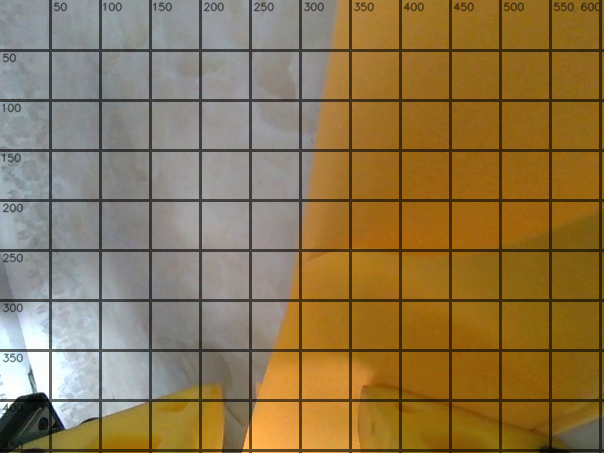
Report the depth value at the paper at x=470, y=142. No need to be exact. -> ~7 cm
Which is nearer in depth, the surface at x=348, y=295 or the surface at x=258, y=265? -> the surface at x=348, y=295
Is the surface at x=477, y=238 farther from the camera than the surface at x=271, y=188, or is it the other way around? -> the surface at x=271, y=188
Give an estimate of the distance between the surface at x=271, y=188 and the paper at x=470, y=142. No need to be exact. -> ~5 cm
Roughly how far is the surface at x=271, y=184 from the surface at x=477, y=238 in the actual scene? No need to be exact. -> ~5 cm
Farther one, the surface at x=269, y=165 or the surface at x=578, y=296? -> the surface at x=269, y=165
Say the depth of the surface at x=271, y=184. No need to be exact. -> ~10 cm
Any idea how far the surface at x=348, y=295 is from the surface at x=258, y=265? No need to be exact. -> ~4 cm
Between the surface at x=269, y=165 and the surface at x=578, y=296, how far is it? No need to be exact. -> ~7 cm
